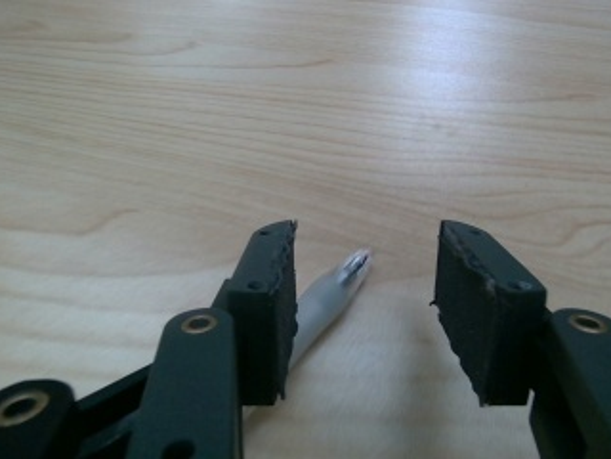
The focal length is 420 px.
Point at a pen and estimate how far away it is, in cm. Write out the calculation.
Location: (323, 301)
Edge pixels: (308, 289), (336, 315)
Apparent size = √((336 − 308)² + (315 − 289)²) = 38 px
Real size ≈ 1.1 cm
Depth = focal length × real size ÷ apparent size = 420 × 1.1 ÷ 38 = 12.2 cm
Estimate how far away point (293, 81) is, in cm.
18.1
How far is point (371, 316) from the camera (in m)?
0.121
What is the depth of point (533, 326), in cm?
7.0
